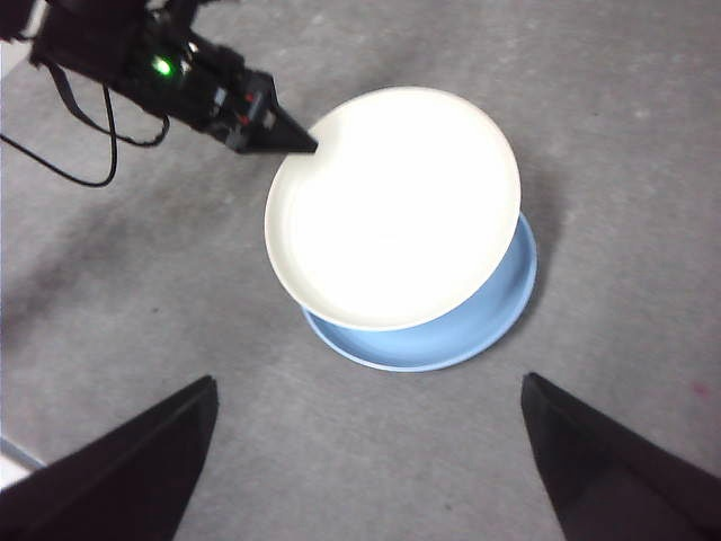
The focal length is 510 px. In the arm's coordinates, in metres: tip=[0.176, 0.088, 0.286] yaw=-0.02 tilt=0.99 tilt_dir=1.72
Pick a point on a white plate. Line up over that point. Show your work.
White plate: at (393, 207)
Where the gripper would land: (466, 534)
Offset right in the picture ≈ -0.027 m
Offset up in the picture ≈ 0.220 m
Picture right, in the arm's axes = (cos(yaw), sin(yaw)) = (cos(-0.02), sin(-0.02)) = (1.000, -0.020)
Picture up, in the arm's axes = (-sin(yaw), cos(yaw)) = (0.020, 1.000)
Move = offset right × picture right + offset up × picture up = -0.027 × (1.000, -0.020) + 0.220 × (0.020, 1.000) = (-0.023, 0.221) m
New position = tip + move = (0.176, 0.088) + (-0.023, 0.221) = (0.153, 0.309) m
Distance to move = √((-0.023)² + 0.221²) = 0.222 m
Lined up already (within 0.02 m)? 0.222 ≥ 0.02, so no
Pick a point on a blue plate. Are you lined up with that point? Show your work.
Blue plate: at (496, 310)
Where the gripper would land: (466, 534)
Offset right in the picture ≈ 0.041 m
Offset up in the picture ≈ 0.155 m
Picture right, in the arm's axes = (cos(yaw), sin(yaw)) = (cos(-0.02), sin(-0.02)) = (1.000, -0.020)
Picture up, in the arm's axes = (-sin(yaw), cos(yaw)) = (0.020, 1.000)
Move = offset right × picture right + offset up × picture up = 0.041 × (1.000, -0.020) + 0.155 × (0.020, 1.000) = (0.044, 0.154) m
New position = tip + move = (0.176, 0.088) + (0.044, 0.154) = (0.220, 0.242) m
Distance to move = √(0.044² + 0.154²) = 0.160 m
Lined up (within 0.02 m)? 0.160 ≥ 0.02, so no
